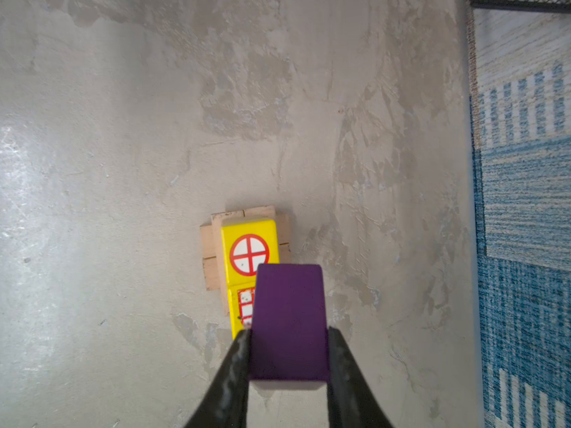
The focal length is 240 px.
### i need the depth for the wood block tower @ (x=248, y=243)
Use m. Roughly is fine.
0.13 m

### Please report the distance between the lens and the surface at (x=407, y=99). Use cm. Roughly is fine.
26 cm

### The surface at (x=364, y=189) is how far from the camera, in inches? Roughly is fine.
10 in

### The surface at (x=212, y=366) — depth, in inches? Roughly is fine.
8 in

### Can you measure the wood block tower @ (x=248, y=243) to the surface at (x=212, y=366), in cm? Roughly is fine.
15 cm

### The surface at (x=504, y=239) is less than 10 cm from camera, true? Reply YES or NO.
NO

